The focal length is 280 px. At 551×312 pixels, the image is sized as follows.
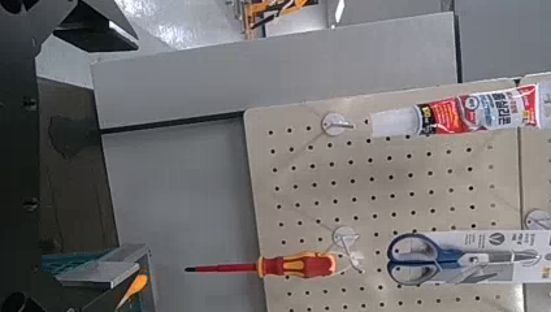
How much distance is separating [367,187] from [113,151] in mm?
424

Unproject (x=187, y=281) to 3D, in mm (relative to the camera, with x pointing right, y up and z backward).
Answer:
(-158, -216, -496)

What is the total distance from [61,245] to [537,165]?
691mm

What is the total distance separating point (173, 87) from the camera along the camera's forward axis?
46.4cm

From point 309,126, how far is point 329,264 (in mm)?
197

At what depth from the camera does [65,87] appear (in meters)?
0.43

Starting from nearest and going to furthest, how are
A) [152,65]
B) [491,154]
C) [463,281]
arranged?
[463,281], [491,154], [152,65]

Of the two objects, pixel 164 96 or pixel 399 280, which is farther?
pixel 164 96

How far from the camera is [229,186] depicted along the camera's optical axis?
472 millimetres

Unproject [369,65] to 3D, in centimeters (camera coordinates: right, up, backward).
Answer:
(14.4, 14.6, -43.7)

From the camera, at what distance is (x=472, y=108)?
0.32m

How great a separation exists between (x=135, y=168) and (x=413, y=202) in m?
0.46

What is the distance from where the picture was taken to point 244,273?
0.48 meters

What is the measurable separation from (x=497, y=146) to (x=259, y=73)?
1.220ft

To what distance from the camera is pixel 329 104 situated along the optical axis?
42.3 centimetres

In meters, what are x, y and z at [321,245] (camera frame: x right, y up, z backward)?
(0.069, -0.135, -0.442)

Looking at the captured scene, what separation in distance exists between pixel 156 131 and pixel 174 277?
25.8 cm

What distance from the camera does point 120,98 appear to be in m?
0.47

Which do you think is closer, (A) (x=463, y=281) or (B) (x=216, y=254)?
(A) (x=463, y=281)

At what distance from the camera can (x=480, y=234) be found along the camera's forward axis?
0.34 m

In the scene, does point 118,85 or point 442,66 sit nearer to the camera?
point 442,66

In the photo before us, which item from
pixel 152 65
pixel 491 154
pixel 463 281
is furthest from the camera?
pixel 152 65

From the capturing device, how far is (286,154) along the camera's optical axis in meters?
0.43
